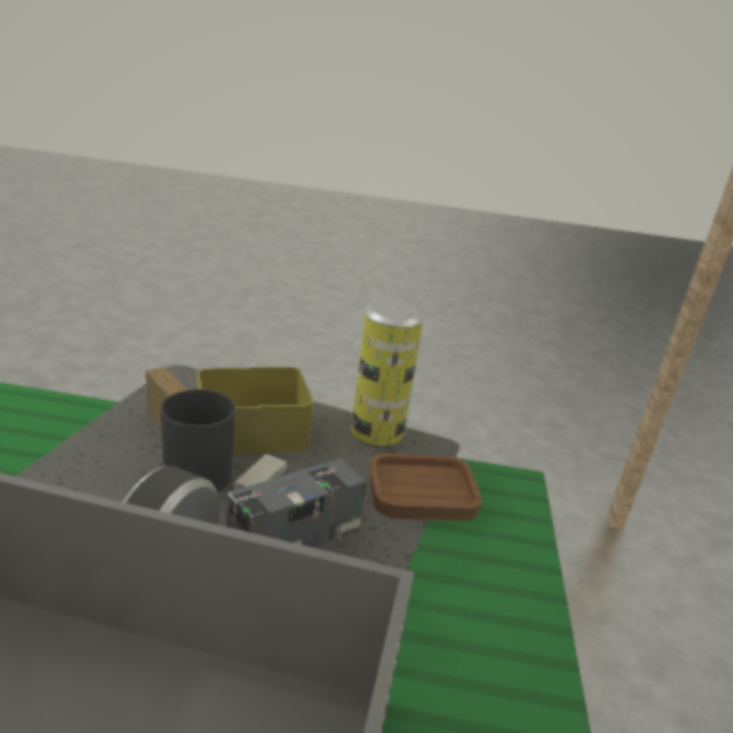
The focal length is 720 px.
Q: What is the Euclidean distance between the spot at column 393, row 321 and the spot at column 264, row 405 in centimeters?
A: 17.6
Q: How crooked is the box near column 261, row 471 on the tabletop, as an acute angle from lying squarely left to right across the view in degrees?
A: 66
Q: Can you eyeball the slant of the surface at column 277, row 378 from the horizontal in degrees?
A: 90
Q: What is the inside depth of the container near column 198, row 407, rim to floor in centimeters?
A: 6.7
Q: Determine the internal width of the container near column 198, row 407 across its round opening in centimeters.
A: 5.8
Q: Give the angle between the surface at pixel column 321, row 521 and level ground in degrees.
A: 90
